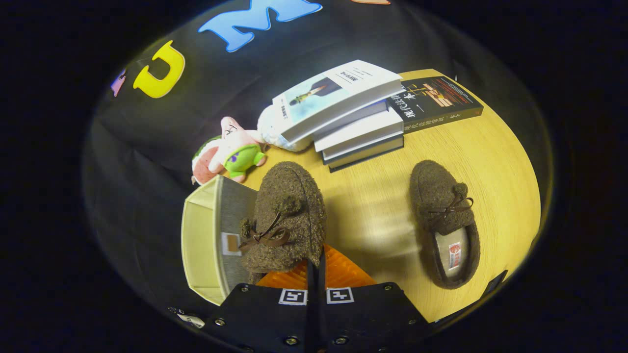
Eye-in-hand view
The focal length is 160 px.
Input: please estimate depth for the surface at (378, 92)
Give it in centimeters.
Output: Maybe 22.0 centimeters.
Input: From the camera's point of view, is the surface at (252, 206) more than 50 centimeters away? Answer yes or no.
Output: no
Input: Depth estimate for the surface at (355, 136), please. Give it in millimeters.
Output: Looks like 268 millimeters.
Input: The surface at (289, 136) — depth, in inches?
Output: Its depth is about 10.3 inches.
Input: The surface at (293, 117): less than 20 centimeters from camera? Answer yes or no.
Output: no
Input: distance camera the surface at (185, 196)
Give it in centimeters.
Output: Looks like 77.8 centimeters.
